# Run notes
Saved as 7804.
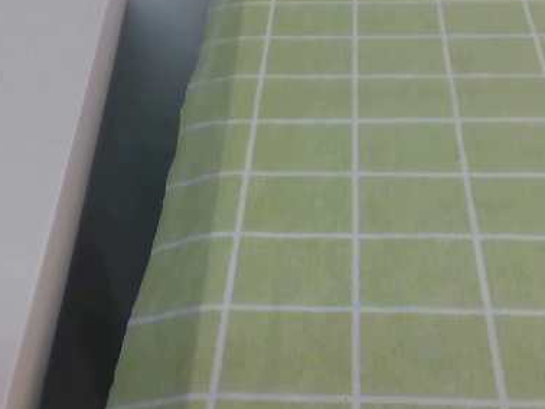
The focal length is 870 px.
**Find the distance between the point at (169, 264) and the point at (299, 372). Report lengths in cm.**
around 8.1cm

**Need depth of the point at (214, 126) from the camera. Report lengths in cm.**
around 43.6cm

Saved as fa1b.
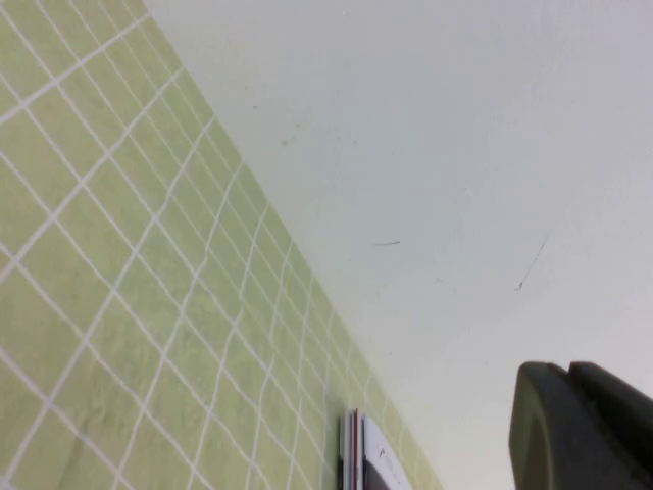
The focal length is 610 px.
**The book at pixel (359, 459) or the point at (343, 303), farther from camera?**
the point at (343, 303)

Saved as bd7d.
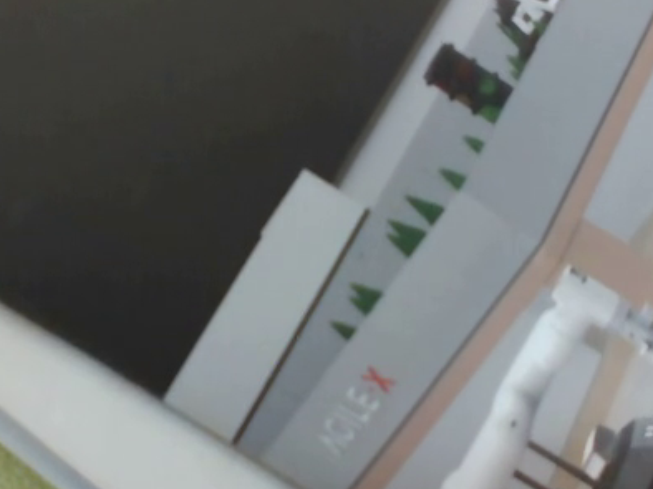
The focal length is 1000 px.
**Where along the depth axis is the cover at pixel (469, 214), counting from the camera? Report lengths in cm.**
around 15.2cm

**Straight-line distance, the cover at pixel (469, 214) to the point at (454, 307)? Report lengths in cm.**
around 1.5cm

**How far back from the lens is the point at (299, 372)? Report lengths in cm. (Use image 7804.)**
around 31.6cm

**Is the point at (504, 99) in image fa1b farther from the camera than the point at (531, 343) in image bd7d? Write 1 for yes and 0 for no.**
1

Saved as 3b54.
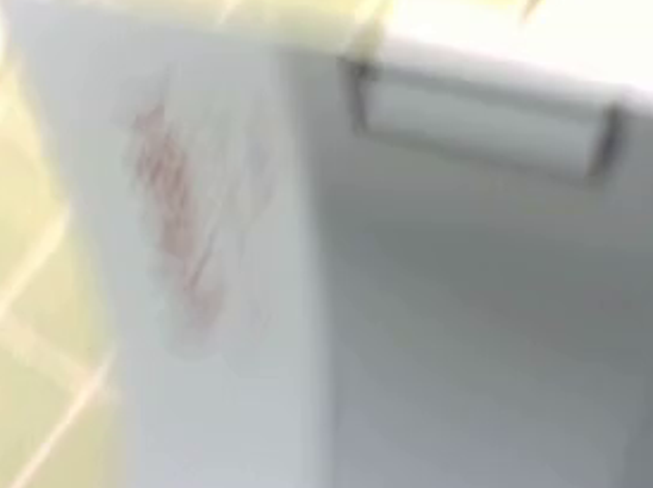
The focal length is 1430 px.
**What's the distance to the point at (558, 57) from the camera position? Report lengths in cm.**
around 40.7cm

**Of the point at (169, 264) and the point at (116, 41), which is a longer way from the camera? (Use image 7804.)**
the point at (116, 41)

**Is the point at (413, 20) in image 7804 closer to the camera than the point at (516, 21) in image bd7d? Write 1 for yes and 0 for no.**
0

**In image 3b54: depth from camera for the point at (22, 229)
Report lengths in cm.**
around 44.6cm

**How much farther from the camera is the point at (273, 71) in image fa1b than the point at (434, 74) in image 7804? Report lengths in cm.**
9.8cm

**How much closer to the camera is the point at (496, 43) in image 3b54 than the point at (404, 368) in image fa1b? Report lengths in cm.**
31.9cm

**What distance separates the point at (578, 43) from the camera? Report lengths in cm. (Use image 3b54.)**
around 40.7cm

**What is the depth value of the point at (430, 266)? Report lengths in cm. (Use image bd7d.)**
around 15.0cm

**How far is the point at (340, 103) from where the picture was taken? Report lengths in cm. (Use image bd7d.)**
around 15.6cm

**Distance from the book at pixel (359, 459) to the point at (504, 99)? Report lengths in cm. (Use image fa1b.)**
around 35.1cm

